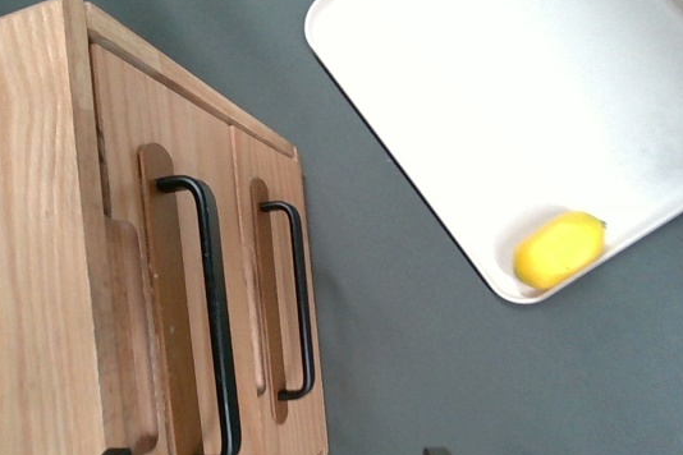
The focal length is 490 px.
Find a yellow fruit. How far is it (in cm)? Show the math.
Pixel: (569, 242)
Edges: (518, 276), (601, 221)
Apparent size = √((601 - 518)² + (276 - 221)²) = 100 px
Physical size ≈ 8.2 cm
Distance from the camera = focal length · physical size / apparent size = 490 · 8.2 / 100 = 40.2 cm
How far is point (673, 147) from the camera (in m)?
0.426
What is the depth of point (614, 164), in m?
0.441
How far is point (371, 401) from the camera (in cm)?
52.9
